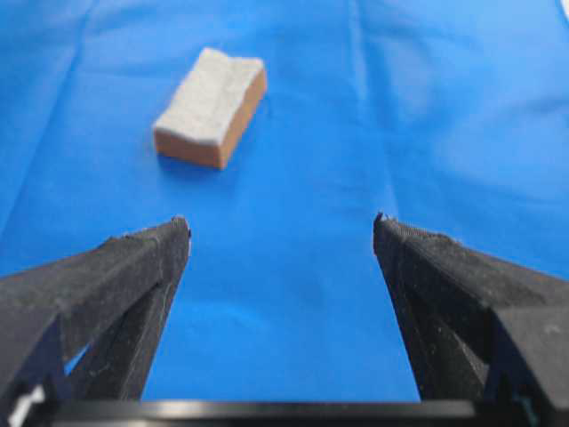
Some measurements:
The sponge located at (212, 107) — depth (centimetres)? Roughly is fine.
45
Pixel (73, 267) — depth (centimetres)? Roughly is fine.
12
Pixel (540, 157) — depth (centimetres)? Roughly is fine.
46
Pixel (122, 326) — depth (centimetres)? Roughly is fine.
14
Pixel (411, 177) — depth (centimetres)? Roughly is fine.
44
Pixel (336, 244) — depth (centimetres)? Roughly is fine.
40
